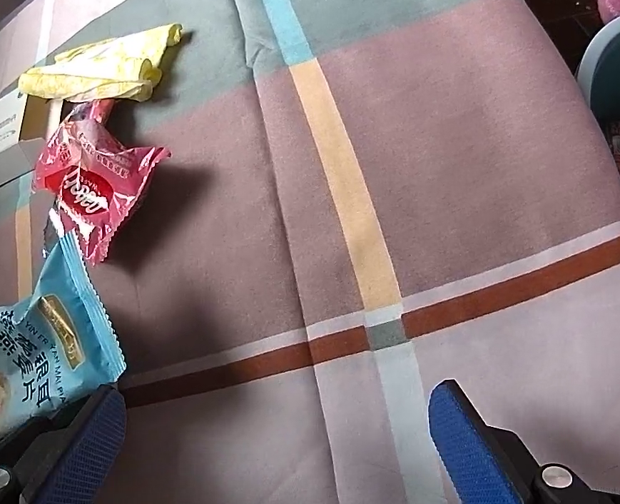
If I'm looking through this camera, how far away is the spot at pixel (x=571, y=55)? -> 67.4 centimetres.
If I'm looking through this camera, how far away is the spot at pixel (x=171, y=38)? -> 24.0 centimetres.
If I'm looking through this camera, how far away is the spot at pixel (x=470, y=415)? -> 9.9 centimetres.
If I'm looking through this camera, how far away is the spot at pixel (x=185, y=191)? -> 21.5 centimetres.
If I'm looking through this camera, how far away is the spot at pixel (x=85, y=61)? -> 25.0 centimetres.
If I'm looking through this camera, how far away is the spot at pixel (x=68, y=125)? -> 21.6 centimetres.
